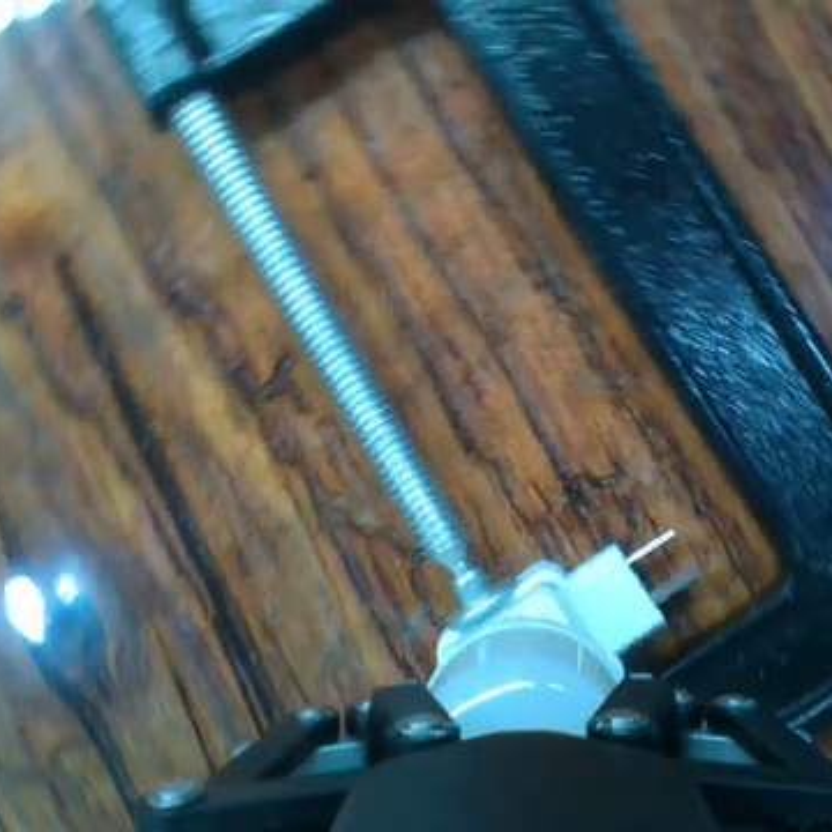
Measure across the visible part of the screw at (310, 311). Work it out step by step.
Real span ≈ 17.9 cm
Edges: (186, 98), (479, 601)
Apparent span = √((479 - 186)² + (601 - 98)²) = 582 px
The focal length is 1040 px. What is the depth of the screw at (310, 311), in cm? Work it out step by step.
Depth = focal length · real span / apparent span = 1040 · 17.9 / 582 = 32.0 cm
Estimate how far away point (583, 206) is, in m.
0.31
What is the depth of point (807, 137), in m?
0.32
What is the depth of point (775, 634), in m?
0.31
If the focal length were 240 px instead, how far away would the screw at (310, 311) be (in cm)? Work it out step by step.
Depth = focal length · real span / apparent span = 240 · 17.9 / 582 = 7.4 cm
